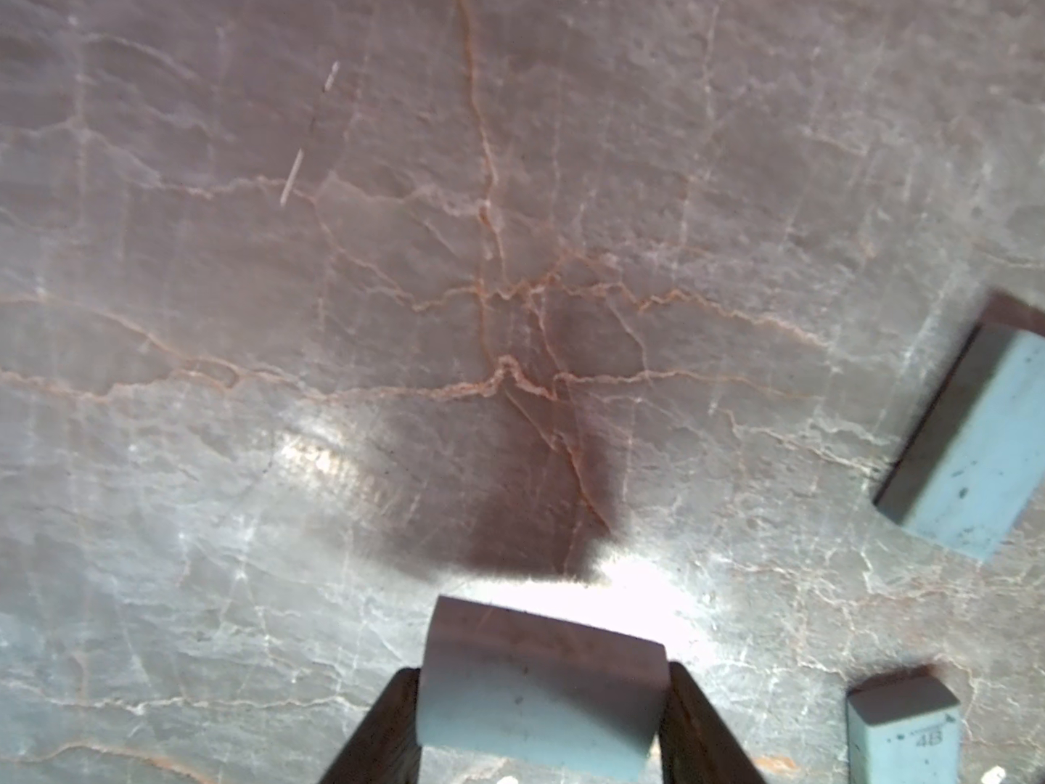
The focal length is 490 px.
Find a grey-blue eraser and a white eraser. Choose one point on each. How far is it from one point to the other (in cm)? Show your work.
Grey-blue eraser: at (1021, 390), depth ≈ 9.9 cm
White eraser: at (538, 689), depth ≈ 8.6 cm
Difference in the image plane ≈ 11.0 cm
Depth difference = 9.9 − 8.6 = 1.3 cm
Straight-line distance = √(difference in the image plane² + depth difference²) = √(11.0² + 1.3²) = 11.1 cm
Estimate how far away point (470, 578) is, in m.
0.116
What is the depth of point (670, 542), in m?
0.116
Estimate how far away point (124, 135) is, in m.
0.087
